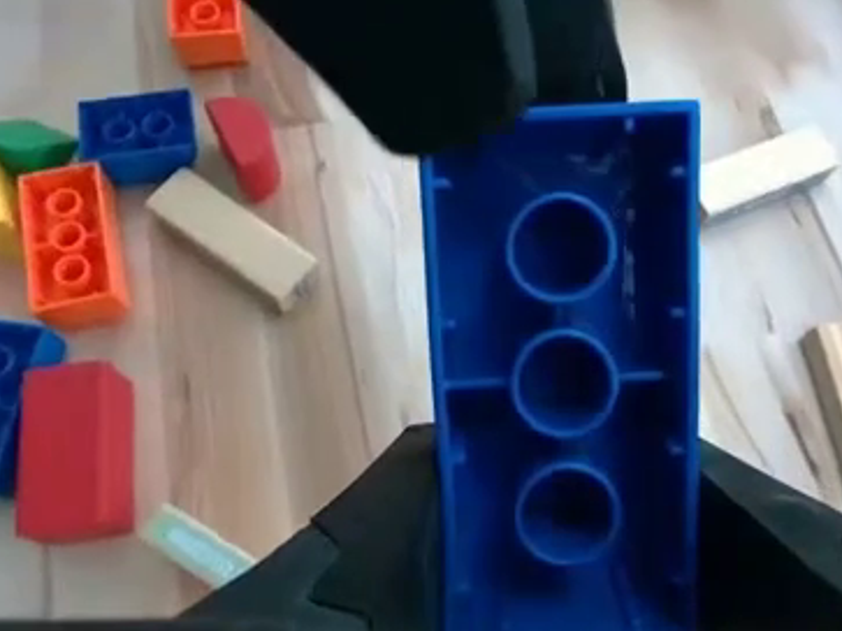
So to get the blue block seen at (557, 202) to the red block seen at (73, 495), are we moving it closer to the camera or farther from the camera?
farther

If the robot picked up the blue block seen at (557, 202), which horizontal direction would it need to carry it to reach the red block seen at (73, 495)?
left

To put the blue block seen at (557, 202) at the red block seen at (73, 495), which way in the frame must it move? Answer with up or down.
down

